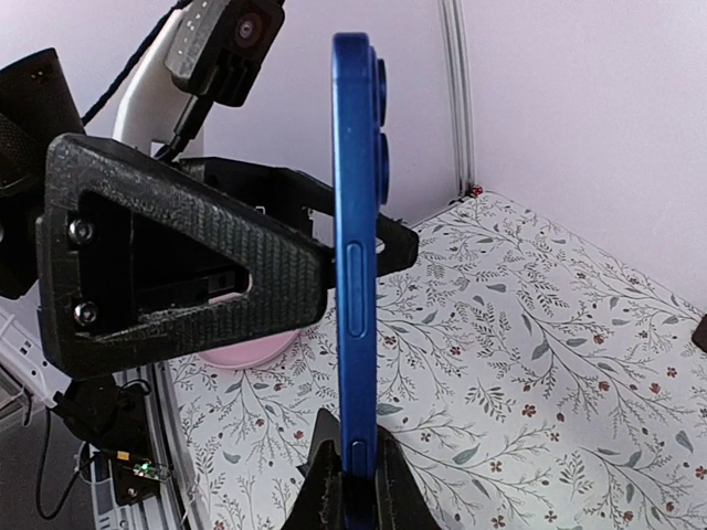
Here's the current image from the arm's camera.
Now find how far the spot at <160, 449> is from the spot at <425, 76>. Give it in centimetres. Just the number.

75.1

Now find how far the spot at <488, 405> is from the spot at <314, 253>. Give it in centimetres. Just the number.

40.4

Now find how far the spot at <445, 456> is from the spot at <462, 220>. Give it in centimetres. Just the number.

45.0

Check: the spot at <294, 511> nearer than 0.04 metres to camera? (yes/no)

No.

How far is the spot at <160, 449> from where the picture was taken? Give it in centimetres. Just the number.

41.7

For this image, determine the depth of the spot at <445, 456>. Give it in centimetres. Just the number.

36.4

